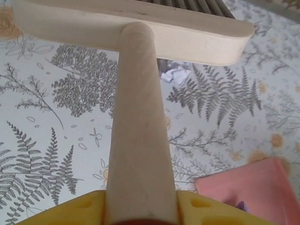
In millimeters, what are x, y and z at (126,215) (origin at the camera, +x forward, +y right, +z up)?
(73, -6, -28)

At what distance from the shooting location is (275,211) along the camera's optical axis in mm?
372

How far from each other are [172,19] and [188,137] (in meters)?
0.21

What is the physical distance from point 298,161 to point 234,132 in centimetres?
12.3

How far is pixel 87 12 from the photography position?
14.3 centimetres

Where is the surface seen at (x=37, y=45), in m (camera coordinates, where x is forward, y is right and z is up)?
(0.288, -0.124, 0.074)

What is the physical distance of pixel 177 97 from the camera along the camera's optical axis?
0.35 metres

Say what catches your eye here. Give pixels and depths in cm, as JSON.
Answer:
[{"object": "brush", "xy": [132, 15], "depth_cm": 14.9}, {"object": "white paper scrap", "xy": [174, 72], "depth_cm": 31.1}]

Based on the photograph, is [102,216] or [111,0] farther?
[111,0]

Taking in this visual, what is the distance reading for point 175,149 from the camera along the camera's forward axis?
1.085ft

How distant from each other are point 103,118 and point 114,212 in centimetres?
23.2

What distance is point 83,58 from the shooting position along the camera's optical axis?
308 millimetres

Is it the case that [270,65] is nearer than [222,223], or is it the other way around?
[222,223]

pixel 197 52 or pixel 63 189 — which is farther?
pixel 63 189

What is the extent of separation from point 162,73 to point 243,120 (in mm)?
149

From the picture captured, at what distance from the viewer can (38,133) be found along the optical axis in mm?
269

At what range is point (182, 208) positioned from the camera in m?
0.08

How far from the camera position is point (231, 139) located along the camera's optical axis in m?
0.37
